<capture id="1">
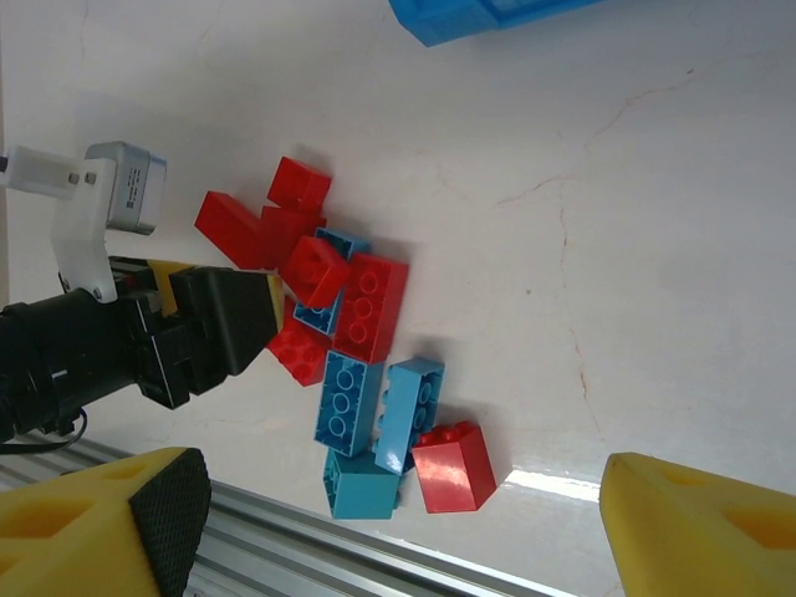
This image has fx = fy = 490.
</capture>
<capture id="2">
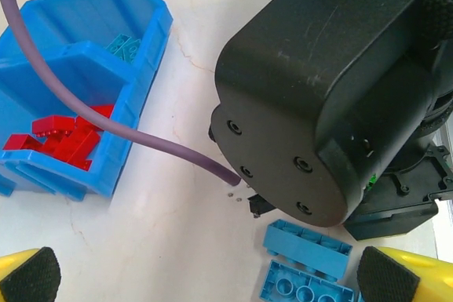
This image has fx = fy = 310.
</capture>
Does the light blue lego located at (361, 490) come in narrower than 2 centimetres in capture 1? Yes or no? No.
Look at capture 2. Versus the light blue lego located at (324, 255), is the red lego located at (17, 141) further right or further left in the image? Left.
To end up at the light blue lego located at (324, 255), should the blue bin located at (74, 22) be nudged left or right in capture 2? Right.
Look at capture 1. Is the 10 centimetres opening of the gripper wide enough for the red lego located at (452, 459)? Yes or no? Yes.
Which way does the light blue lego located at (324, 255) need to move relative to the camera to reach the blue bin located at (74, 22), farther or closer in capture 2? Farther.
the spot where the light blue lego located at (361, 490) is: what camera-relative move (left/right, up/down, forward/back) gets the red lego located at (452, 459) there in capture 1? Left 5.2 centimetres, down 3.1 centimetres, forward 3.5 centimetres.
